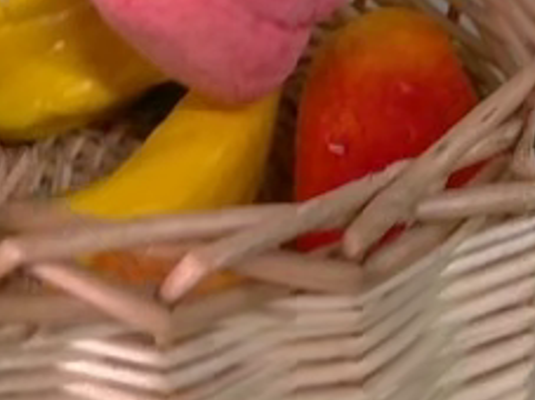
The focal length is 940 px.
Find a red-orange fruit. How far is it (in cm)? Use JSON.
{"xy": [382, 97], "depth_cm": 22.6}
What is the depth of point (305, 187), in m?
0.228
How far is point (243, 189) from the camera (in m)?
0.234
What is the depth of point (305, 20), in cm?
22.2
